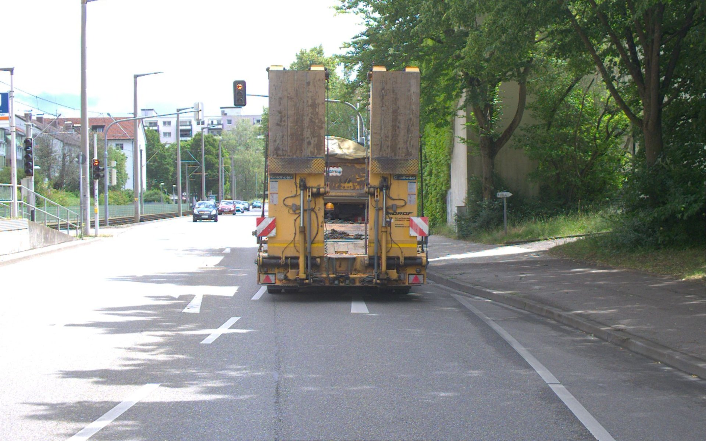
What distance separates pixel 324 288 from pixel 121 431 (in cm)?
1001

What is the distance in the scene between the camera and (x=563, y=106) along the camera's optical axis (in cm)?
3944

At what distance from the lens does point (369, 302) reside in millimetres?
19152

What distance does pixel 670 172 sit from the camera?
2674cm

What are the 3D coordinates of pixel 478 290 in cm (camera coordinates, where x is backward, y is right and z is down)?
(-2094, 213, 123)

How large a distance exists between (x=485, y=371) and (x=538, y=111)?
101 ft

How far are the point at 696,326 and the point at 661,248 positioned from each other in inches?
468

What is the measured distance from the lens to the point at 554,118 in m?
40.7

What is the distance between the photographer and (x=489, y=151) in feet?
136

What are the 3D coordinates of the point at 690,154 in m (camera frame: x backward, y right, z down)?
(-26.28, 7.09, -1.27)

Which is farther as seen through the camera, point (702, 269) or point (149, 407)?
point (702, 269)

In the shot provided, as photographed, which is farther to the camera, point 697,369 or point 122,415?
point 697,369

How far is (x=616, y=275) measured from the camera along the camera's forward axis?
22.4 meters

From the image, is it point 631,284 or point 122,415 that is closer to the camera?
point 122,415

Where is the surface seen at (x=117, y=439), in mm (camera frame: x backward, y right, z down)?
(-8167, -1508, 1439)

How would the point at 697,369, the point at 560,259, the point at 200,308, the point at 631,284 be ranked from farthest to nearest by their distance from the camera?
1. the point at 560,259
2. the point at 631,284
3. the point at 200,308
4. the point at 697,369

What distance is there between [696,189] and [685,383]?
51.1 ft

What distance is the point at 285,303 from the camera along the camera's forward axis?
19114 millimetres

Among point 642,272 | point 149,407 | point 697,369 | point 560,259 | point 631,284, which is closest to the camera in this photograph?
point 149,407

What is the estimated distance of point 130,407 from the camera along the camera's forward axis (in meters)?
9.43

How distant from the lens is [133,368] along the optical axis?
38.1 feet

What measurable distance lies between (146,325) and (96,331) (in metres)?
0.86

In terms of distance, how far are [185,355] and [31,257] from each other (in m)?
18.4
